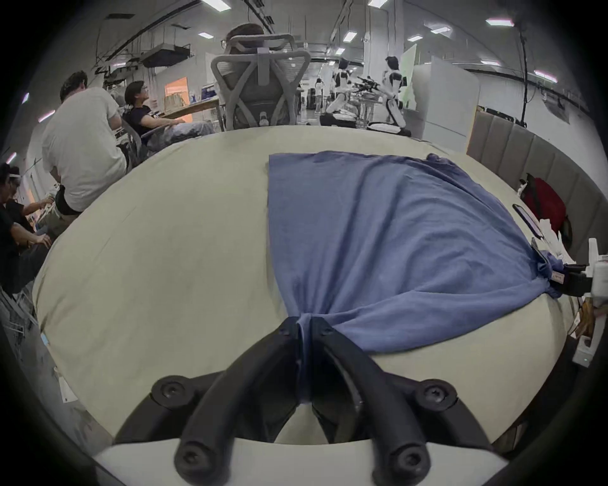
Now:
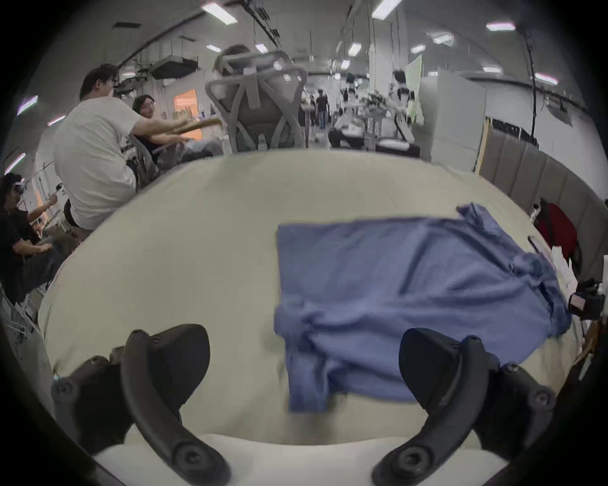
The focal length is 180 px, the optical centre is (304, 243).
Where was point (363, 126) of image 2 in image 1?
[356, 111]
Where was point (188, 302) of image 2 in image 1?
[168, 235]
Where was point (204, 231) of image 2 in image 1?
[190, 185]
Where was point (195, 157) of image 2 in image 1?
[185, 138]
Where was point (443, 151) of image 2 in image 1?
[433, 134]
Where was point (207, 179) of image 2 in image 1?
[197, 151]
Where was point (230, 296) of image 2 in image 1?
[205, 226]
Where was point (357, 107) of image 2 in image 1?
[349, 92]
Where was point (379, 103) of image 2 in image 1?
[371, 88]
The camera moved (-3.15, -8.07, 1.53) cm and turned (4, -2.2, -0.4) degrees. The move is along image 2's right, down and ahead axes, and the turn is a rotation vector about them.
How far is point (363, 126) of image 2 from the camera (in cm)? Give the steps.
Match in image 1: (356, 111)
Lens distortion: too large to triangulate
Depth by eye ≈ 307.4 cm
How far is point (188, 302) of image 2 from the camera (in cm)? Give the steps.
Match in image 1: (168, 235)
Lens distortion: too large to triangulate
Depth by eye ≈ 21.5 cm
